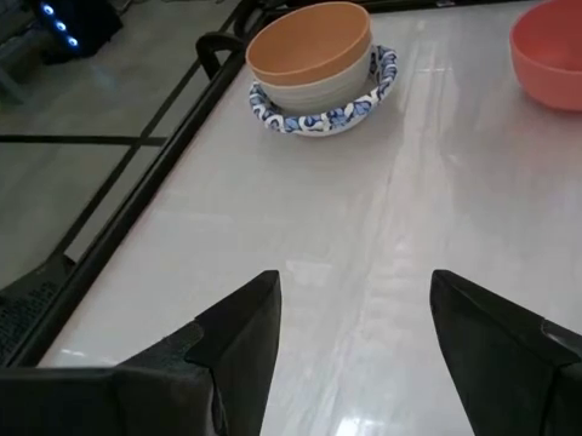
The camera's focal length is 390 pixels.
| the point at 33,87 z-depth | 3295 mm |
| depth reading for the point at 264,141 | 566 mm |
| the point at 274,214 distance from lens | 467 mm |
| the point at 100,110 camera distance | 2738 mm |
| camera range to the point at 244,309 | 81 mm |
